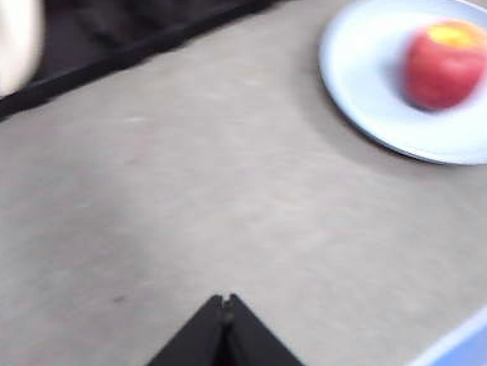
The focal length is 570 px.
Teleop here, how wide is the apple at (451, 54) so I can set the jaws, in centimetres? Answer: 6.4
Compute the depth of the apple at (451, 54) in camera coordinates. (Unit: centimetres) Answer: 46.9
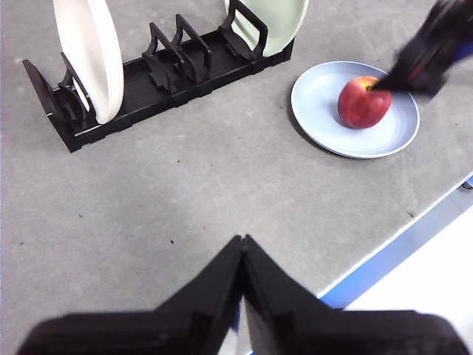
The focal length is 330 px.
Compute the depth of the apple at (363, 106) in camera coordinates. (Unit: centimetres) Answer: 48.0
